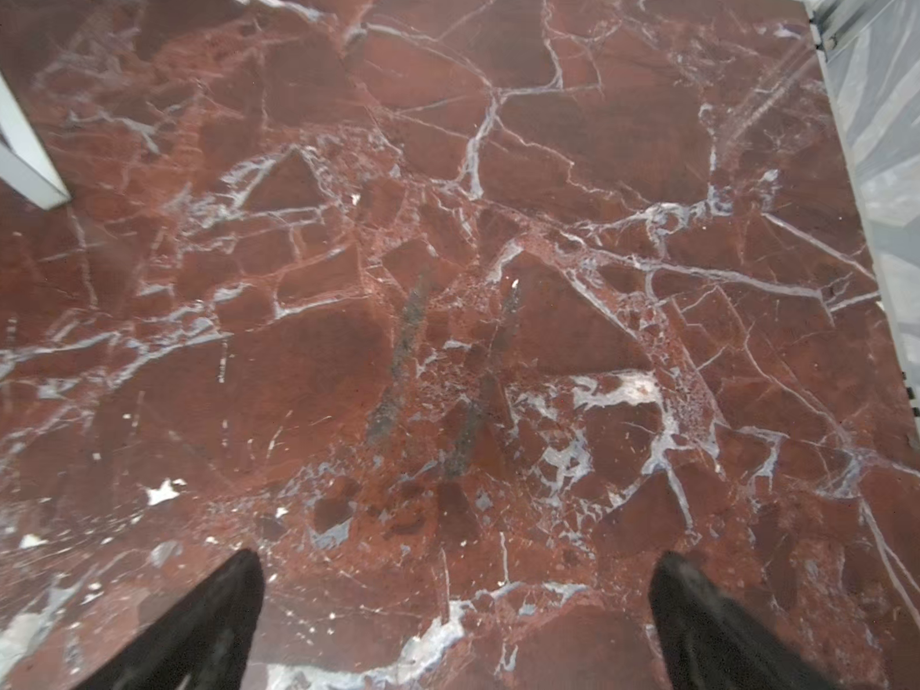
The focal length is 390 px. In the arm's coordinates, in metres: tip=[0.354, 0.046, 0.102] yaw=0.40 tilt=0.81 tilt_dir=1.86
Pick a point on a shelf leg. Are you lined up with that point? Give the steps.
Shelf leg: at (11, 115)
Going straight down, the gripper lands at: (424, 531)
Gap right in the image ≈ -0.226 m
Gap up in the image ≈ 0.198 m
Image right, in the arm's axes = (cos(yaw), sin(yaw)) = (cos(0.40), sin(0.40)) = (0.921, 0.389)
Image up, in the arm's axes = (-sin(yaw), cos(yaw)) = (-0.389, 0.921)
Move = gap right × image right + gap up × image up = -0.226 × (0.921, 0.389) + 0.198 × (-0.389, 0.921) = (-0.285, 0.094) m
New position = tip + move = (0.354, 0.046) + (-0.285, 0.094) = (0.069, 0.140) m
Distance to move = √((-0.285)² + 0.094²) = 0.300 m
Lined up (within 0.02 m)? 0.300 ≥ 0.02, so no
